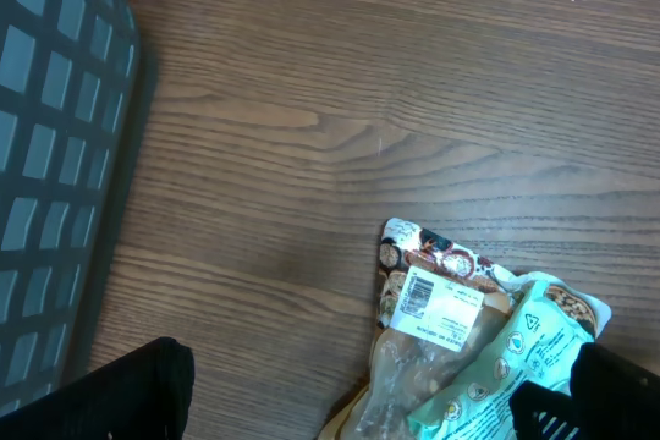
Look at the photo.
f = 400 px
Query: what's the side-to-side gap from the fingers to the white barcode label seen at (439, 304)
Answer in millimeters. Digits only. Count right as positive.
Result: 38
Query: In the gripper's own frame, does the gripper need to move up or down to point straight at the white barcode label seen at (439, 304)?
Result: down
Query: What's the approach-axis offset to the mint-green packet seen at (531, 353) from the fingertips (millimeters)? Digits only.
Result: 100
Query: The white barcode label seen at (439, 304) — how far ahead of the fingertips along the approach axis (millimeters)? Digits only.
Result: 123
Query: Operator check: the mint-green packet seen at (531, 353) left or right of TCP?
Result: right
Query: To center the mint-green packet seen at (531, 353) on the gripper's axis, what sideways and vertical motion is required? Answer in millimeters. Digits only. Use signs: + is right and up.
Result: [89, -97]
